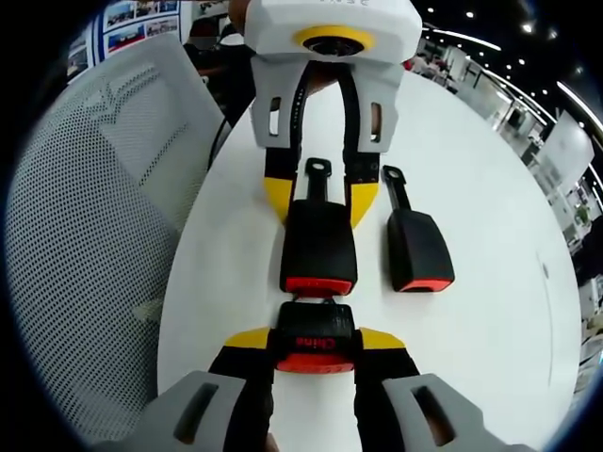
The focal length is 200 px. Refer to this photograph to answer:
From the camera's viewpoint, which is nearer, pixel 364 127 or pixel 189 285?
pixel 364 127

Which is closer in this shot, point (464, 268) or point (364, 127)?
point (364, 127)

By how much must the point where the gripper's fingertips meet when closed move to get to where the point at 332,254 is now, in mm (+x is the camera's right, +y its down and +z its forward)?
(13, -48, 11)

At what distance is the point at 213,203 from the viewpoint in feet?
0.611

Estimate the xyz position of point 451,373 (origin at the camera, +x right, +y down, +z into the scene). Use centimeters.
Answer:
(13.6, 13.1, 11.6)

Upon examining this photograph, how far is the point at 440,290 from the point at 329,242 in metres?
0.113

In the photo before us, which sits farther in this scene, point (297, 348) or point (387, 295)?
point (387, 295)

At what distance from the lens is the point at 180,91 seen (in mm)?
164

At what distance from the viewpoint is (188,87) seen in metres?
0.174

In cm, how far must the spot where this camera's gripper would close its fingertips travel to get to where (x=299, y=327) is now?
1.6

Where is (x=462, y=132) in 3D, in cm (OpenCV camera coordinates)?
(46.9, -31.0, 41.2)

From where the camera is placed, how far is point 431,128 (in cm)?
35.9

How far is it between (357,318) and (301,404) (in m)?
0.081

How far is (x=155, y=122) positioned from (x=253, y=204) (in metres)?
0.150

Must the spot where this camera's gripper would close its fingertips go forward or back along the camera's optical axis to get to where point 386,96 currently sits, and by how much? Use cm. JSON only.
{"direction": "back", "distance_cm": 2.3}

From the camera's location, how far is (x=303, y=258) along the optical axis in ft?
0.439

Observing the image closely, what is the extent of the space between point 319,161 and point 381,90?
0.128 metres

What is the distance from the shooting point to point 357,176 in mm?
145

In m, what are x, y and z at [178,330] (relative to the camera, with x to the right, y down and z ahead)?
(-0.102, 0.077, 0.122)

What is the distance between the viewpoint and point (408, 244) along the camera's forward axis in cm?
14.7

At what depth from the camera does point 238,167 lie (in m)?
0.216

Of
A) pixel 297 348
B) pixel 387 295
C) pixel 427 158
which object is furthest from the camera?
pixel 427 158

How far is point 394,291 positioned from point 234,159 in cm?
22.7

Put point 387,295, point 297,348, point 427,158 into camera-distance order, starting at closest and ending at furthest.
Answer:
point 297,348, point 387,295, point 427,158

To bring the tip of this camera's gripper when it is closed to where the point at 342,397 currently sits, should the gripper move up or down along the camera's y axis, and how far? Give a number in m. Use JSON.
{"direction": "down", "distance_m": 0.059}

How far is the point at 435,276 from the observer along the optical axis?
0.132m

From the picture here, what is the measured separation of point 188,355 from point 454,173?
42.9 centimetres
